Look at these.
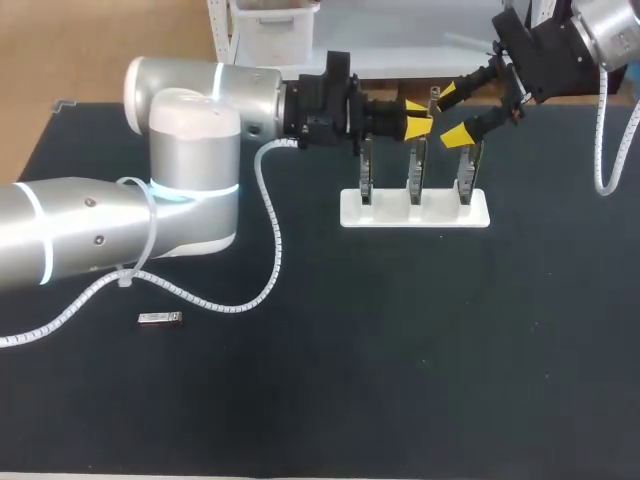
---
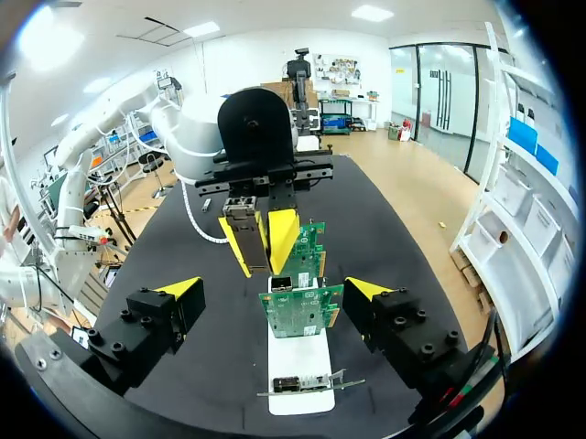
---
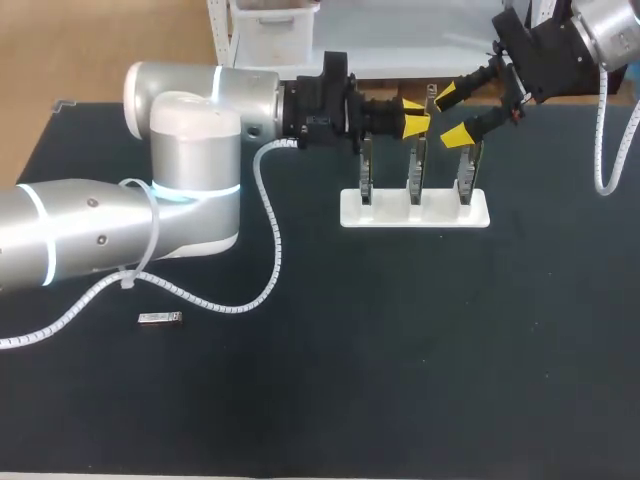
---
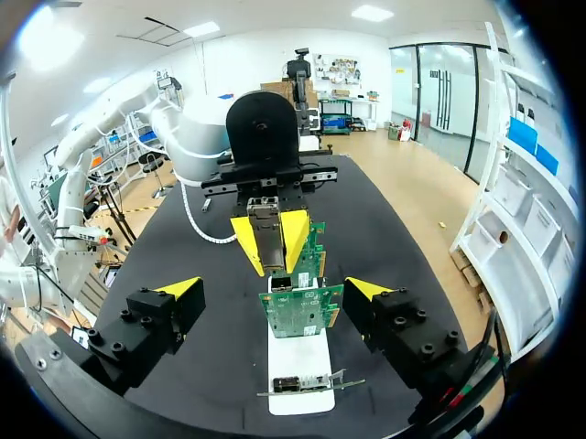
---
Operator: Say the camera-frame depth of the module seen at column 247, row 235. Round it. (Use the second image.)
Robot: 4 inches
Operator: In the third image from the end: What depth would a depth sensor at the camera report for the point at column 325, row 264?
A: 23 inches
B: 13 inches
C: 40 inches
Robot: B
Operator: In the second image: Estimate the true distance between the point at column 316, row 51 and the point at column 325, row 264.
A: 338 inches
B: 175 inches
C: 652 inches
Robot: B
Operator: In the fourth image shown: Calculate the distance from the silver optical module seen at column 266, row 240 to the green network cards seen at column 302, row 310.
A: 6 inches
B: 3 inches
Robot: B
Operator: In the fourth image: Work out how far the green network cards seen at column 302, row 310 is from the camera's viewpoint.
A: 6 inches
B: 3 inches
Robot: A
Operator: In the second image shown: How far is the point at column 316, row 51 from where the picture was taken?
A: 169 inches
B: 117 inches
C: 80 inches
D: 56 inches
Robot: B
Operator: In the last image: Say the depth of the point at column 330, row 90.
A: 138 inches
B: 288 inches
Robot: A
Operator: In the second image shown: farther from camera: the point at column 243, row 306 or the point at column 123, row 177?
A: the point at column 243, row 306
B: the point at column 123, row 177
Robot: B
